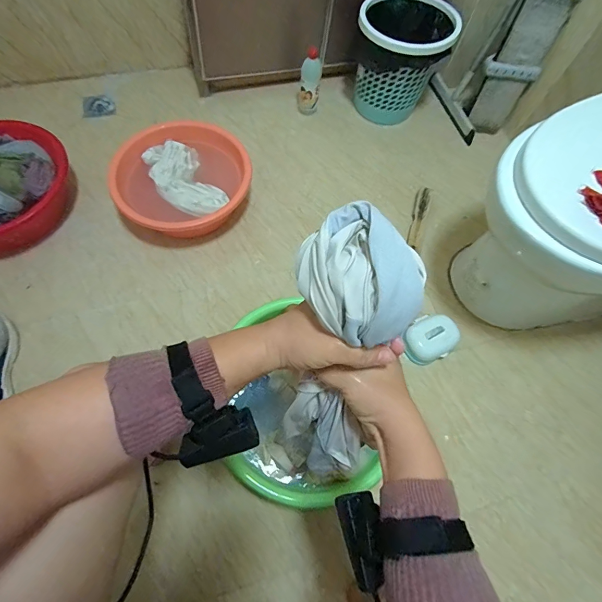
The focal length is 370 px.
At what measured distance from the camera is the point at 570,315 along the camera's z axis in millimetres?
921

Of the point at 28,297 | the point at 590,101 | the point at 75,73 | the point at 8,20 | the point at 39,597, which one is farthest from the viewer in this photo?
the point at 75,73

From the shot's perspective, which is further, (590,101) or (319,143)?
(319,143)

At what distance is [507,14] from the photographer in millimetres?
937

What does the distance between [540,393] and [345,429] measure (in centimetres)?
67.7

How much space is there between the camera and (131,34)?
3.503 ft

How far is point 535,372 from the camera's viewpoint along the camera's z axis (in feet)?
2.946

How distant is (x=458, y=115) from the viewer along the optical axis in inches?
45.61

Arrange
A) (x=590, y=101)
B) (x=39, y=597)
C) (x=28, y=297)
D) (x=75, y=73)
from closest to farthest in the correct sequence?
1. (x=39, y=597)
2. (x=590, y=101)
3. (x=28, y=297)
4. (x=75, y=73)

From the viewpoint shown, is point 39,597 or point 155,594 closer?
point 39,597

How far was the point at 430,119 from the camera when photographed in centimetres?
118.4

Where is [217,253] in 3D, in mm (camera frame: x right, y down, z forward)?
(-215, -128, 938)

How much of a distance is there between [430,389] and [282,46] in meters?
1.054

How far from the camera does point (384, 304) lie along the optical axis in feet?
0.956

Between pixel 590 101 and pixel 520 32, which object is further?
pixel 520 32

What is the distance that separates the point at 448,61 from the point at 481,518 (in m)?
1.220

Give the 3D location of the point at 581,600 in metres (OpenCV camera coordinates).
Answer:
(0.506, 0.535, 0.751)

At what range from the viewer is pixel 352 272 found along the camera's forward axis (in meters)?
0.298

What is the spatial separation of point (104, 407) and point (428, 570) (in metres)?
0.269

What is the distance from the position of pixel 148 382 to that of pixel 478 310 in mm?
809

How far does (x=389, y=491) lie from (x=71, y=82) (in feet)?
4.860

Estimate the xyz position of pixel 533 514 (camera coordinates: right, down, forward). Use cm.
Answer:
(44.8, 40.6, 78.3)

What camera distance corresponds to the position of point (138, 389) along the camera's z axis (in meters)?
0.304
